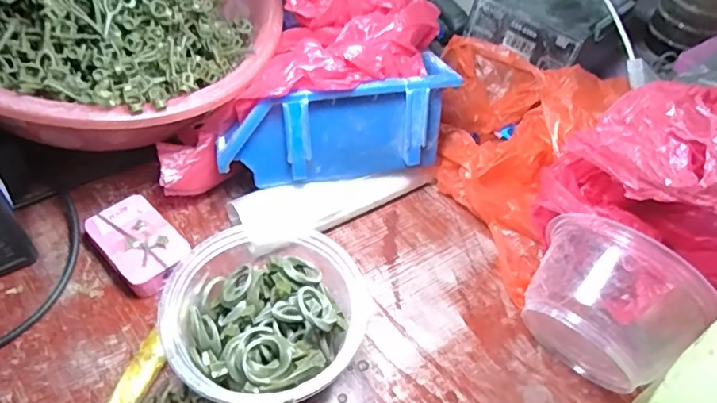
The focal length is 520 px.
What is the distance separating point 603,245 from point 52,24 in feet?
1.145

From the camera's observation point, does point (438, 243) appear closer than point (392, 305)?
No

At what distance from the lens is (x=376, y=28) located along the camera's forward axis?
37.6cm

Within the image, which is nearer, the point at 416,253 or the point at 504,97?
the point at 416,253

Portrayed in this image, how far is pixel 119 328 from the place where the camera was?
34.2cm

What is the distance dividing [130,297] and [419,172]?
0.774 ft

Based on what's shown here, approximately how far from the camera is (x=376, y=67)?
359 mm

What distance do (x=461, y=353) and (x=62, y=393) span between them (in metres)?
0.250

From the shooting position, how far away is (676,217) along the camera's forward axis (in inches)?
13.44

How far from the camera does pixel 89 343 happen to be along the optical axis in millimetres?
335

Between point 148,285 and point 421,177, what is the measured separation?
22.4 centimetres

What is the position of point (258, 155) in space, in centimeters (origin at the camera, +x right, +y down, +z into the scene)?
(-7.2, -3.3, 37.6)

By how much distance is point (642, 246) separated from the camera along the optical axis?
295mm

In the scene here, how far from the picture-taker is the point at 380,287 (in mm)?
379

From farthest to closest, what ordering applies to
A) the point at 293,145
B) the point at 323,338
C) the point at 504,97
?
the point at 504,97, the point at 293,145, the point at 323,338

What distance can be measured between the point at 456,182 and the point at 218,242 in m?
0.203

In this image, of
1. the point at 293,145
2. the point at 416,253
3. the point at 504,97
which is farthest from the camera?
the point at 504,97

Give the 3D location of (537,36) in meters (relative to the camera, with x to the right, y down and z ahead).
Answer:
(0.164, -0.151, 0.481)

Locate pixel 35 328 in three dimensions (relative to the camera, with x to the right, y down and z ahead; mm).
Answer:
(-207, 82, 336)

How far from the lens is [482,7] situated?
0.503m

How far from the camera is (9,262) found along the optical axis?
1.153 ft

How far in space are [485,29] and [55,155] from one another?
1.282 feet

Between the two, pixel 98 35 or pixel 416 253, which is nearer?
pixel 98 35
